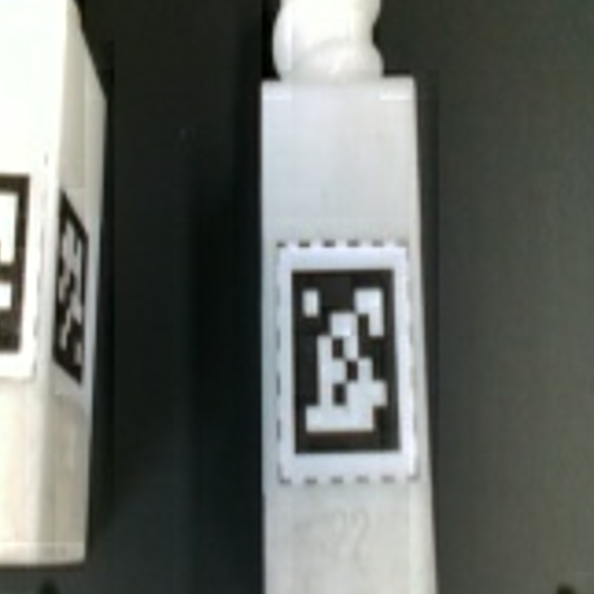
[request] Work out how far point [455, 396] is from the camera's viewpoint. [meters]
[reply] roughly 0.143 m
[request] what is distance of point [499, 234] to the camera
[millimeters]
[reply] roughly 150 mm
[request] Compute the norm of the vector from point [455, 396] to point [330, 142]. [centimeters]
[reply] roughly 5.2 cm
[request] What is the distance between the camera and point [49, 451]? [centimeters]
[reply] roughly 10.8 cm
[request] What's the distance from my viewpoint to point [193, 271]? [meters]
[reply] roughly 0.142 m
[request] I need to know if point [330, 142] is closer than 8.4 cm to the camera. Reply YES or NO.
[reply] NO
